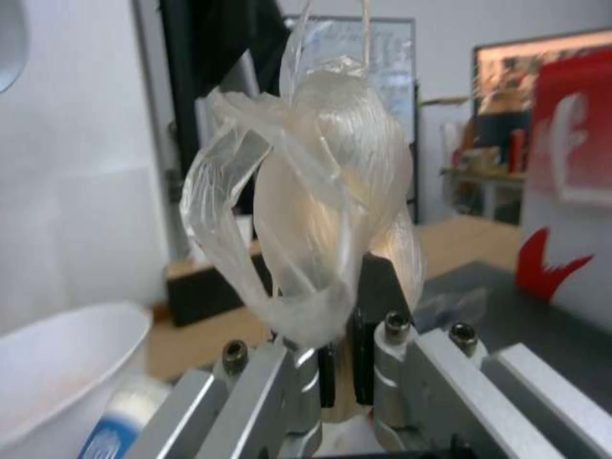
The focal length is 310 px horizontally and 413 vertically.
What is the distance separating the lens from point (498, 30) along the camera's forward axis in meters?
3.174

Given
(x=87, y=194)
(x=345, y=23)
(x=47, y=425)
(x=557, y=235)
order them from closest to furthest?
1. (x=47, y=425)
2. (x=557, y=235)
3. (x=87, y=194)
4. (x=345, y=23)

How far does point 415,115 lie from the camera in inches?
118.00

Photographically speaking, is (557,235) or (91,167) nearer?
(557,235)

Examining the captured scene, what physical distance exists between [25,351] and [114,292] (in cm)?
20.9

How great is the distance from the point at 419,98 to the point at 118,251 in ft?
9.815

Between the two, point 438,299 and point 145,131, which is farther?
point 145,131

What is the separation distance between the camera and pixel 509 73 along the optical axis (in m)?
1.466

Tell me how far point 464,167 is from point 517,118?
0.938ft

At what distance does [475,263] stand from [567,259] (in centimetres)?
18.9

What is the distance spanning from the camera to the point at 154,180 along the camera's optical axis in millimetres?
599

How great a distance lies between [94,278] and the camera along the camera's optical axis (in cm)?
58.7

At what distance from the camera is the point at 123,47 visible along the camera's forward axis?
1.892 ft

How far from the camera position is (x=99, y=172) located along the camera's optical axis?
0.568m

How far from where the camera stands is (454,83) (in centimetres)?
311.1

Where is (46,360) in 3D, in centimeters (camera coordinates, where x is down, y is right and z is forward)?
(12.5, -33.7, 40.3)

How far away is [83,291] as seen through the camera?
58.4 centimetres

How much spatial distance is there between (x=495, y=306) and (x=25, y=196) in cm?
82.1

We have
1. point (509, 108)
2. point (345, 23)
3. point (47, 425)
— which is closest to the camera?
point (47, 425)

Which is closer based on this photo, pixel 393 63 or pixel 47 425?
pixel 47 425

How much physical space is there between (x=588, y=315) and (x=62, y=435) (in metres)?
0.653

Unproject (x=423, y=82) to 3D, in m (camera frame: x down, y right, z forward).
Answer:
(-1.083, 1.145, 2.985)

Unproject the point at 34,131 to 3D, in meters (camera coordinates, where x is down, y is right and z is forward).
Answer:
(-0.133, -0.472, 0.539)
